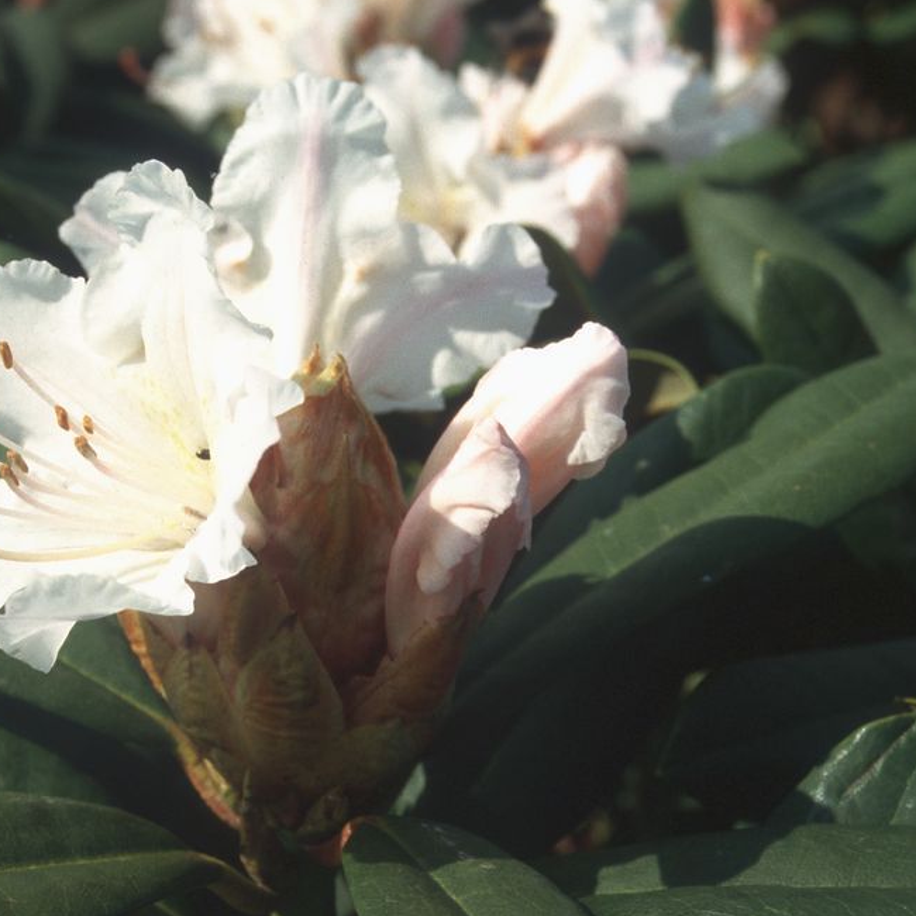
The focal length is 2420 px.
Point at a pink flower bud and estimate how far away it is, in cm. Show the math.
Position in the image: (457, 534)
Edges: (391, 653), (509, 436)
Apparent size = √((509 - 391)² + (653 - 436)²) = 247 px
Actual size ≈ 3.2 cm
Depth = focal length × actual size / apparent size = 2420 × 3.2 / 247 = 31.4 cm
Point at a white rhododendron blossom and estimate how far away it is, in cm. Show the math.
Position in the image: (324, 248)
Edges: (113, 175), (533, 322)
Apparent size = √((533 - 113)² + (322 - 175)²) = 445 px
Actual size ≈ 6.1 cm
Depth = focal length × actual size / apparent size = 2420 × 6.1 / 445 = 33.2 cm
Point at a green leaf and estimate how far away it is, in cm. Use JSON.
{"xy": [684, 570], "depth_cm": 34.4}
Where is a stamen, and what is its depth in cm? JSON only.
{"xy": [7, 553], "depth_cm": 32.3}
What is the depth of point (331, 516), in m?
0.317
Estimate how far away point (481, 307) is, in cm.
33.9
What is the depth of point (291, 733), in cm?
32.0
